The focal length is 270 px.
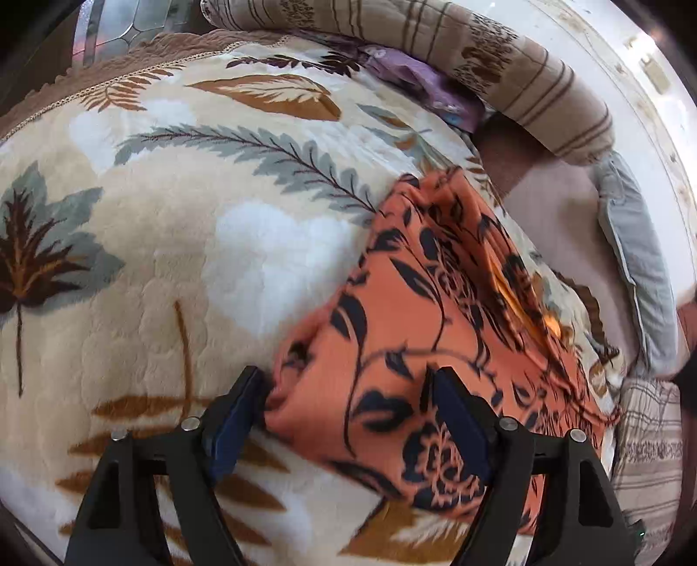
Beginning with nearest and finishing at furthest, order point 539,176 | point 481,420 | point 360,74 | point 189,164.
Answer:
point 481,420 < point 189,164 < point 360,74 < point 539,176

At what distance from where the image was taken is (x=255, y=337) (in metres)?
0.120

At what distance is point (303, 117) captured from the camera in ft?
0.689

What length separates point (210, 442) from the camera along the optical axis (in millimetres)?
64

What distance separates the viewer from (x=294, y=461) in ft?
0.340

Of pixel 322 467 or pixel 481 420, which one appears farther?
pixel 322 467

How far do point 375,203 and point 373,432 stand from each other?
0.168m

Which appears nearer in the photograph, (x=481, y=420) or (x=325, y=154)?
(x=481, y=420)

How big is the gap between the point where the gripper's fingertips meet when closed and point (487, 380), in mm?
91

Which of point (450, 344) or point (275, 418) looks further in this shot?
point (450, 344)

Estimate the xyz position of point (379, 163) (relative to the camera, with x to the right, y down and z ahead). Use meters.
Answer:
(0.030, -0.131, 0.233)

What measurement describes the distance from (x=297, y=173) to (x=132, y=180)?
116 millimetres

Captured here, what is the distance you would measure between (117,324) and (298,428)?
0.092 meters

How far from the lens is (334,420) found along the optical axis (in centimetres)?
10.0

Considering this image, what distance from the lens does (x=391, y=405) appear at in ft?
0.362

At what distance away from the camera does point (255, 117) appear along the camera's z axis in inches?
7.22

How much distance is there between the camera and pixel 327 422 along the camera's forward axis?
0.099 meters

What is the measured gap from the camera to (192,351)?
0.334ft

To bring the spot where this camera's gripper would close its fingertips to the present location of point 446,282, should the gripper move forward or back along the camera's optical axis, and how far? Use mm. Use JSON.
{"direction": "forward", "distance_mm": 36}

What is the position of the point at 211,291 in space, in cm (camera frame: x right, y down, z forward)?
(-6.5, -0.3, 11.6)

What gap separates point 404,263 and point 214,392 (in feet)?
0.393

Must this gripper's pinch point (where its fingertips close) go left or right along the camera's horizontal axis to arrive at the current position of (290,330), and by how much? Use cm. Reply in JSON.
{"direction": "left", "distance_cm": 2.8}

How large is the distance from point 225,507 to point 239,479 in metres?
0.016

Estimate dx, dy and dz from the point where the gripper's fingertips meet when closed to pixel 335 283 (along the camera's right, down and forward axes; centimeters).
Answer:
(-0.7, -4.4, 2.5)

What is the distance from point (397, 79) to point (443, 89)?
7.0 centimetres

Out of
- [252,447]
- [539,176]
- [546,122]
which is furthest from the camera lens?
[539,176]

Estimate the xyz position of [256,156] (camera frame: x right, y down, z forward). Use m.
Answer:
(-0.065, -0.102, 0.164)
